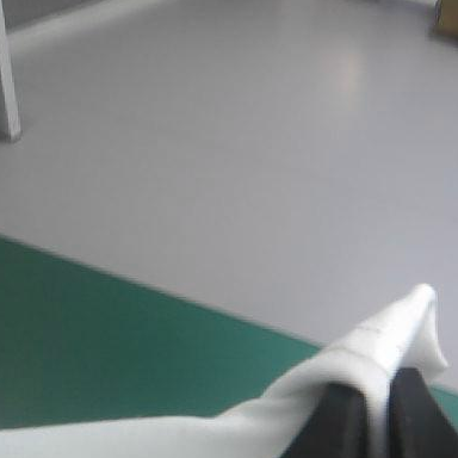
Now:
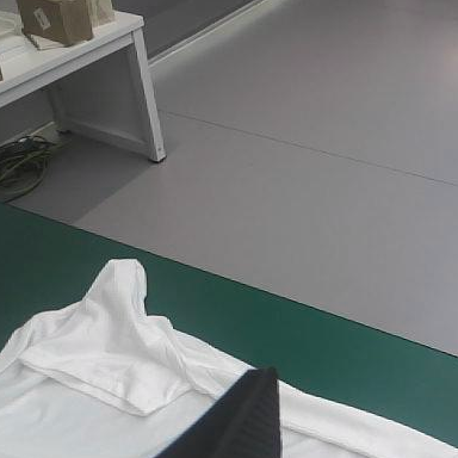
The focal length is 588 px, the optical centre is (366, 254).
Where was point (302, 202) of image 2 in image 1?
[177, 197]
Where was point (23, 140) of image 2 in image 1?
out of view
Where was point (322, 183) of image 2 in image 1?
[202, 179]
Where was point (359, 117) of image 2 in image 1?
[246, 115]
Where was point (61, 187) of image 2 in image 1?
out of view
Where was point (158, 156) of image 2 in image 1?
[10, 135]
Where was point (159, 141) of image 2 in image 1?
[13, 117]
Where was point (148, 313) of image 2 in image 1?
out of view
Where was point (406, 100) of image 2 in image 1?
[296, 104]
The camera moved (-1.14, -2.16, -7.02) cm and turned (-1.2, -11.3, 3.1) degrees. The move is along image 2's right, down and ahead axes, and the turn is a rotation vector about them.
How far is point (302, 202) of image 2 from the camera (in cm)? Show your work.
Same point in image 1: (177, 197)
Lens distortion: small
Without the rotation = (177, 197) rotated by (1.2, 11.3, -3.1) degrees = (296, 194)
Parallax in y = 194 - 202 = -8 px, too small to triangulate
Depth by eye ~ 238.0 cm
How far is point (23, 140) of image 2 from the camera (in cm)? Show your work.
Same point in image 1: out of view, so can't triangulate
Depth by eye ~ 263.5 cm
